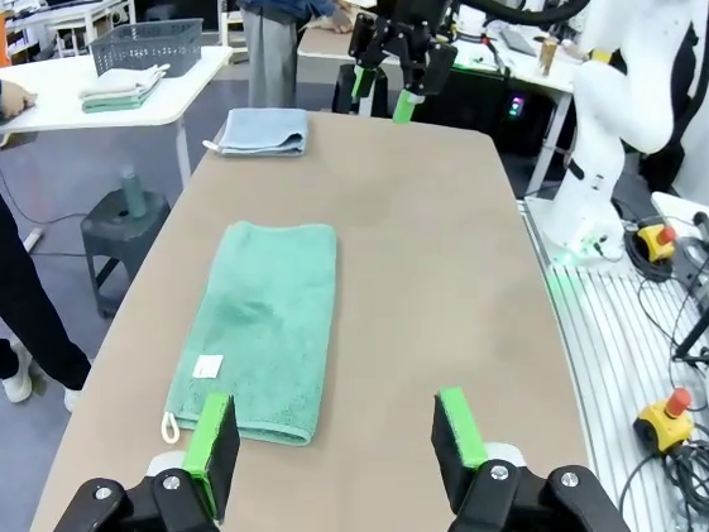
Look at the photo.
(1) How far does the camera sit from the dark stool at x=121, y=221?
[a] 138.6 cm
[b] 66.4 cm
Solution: [a]
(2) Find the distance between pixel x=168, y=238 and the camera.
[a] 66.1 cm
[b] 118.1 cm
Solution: [a]
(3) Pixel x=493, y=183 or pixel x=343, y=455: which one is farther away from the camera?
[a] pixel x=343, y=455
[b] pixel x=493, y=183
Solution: [b]
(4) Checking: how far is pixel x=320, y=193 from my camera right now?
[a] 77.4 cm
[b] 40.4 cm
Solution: [a]
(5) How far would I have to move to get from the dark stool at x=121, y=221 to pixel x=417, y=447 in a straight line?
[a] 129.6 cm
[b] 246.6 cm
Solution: [a]
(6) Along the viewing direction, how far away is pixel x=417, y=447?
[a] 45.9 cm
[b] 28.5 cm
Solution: [a]
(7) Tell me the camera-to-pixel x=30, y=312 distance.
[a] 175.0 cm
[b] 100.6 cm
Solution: [b]
